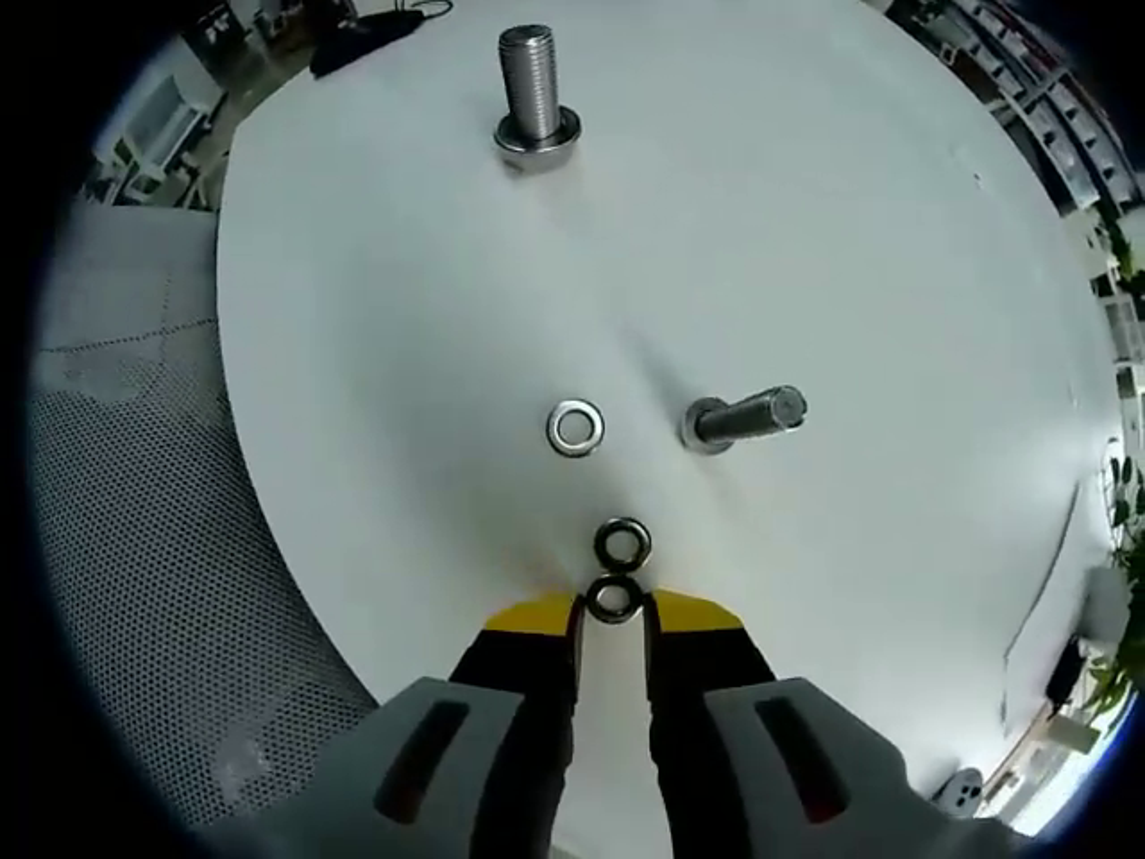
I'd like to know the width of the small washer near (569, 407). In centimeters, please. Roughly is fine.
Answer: 2 cm
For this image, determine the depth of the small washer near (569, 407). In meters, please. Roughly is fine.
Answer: 0.13 m
